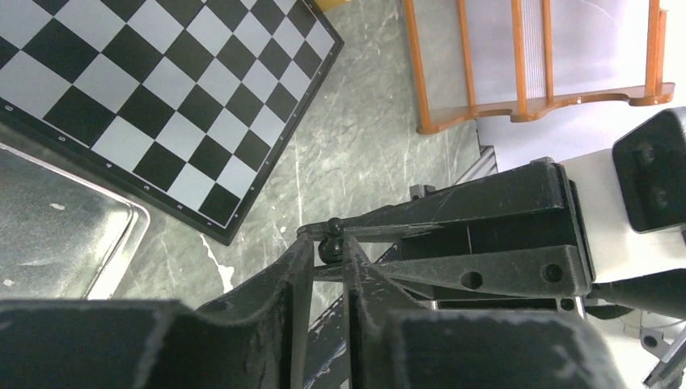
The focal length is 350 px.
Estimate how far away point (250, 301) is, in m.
0.076
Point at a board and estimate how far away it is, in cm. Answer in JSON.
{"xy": [160, 88], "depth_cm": 28.8}
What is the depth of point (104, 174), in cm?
26.6
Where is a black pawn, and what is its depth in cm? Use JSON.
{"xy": [332, 243], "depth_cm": 16.3}
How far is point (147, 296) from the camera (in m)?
0.308
